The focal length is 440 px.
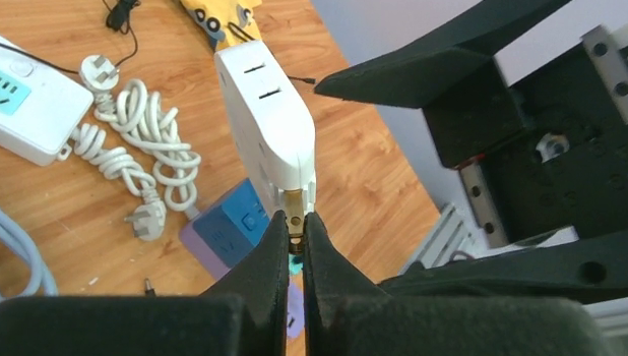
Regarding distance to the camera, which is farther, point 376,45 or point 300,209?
point 376,45

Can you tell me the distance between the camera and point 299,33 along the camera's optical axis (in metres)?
0.738

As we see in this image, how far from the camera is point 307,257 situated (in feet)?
0.338

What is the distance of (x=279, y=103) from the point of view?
0.442 feet

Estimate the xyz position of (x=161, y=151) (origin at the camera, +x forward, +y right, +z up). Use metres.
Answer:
(0.434, -0.153, 0.027)

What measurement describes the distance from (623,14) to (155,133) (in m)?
0.657

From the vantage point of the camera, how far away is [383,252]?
65.8 cm

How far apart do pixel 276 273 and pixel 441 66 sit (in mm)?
154

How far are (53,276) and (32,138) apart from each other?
0.112m

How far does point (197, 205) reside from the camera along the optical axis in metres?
0.465

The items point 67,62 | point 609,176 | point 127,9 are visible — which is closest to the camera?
point 609,176

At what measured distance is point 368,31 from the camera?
32.62 inches

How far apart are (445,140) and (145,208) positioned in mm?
283

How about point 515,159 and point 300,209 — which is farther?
point 515,159

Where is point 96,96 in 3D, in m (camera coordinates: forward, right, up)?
(0.406, -0.208, 0.078)

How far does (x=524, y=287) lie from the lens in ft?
0.545

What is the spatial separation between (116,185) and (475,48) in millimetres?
342

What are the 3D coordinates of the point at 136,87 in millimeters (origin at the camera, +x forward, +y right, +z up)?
(421, -174, 88)

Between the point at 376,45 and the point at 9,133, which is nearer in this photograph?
the point at 9,133

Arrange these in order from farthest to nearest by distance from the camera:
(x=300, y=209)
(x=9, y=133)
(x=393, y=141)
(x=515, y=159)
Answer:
(x=393, y=141) > (x=9, y=133) > (x=515, y=159) > (x=300, y=209)

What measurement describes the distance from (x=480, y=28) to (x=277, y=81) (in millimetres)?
107

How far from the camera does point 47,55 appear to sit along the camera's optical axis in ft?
1.351

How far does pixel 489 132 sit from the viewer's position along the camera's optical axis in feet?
0.715
